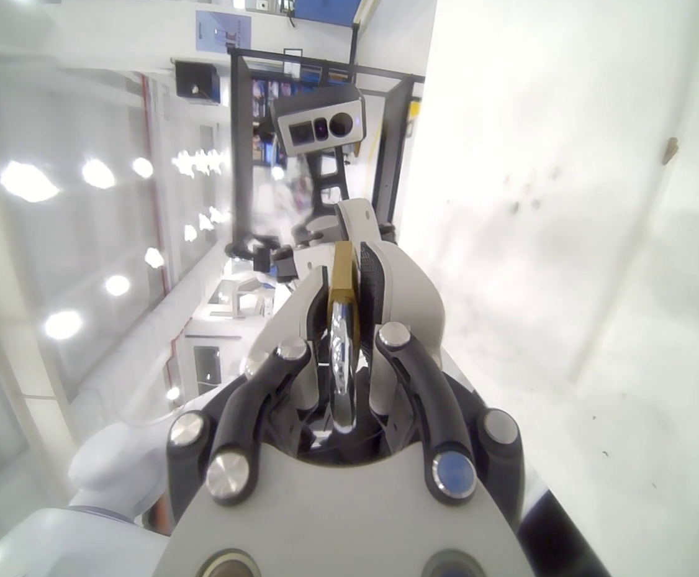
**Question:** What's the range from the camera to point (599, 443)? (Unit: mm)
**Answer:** Around 189mm.

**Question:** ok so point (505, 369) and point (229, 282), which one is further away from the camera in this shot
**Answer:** Point (229, 282).

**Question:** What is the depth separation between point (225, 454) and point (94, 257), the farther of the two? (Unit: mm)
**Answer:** Around 4065mm.

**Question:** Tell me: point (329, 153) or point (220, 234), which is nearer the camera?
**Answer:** Point (329, 153).

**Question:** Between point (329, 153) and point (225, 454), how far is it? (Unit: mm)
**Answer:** Around 238mm.

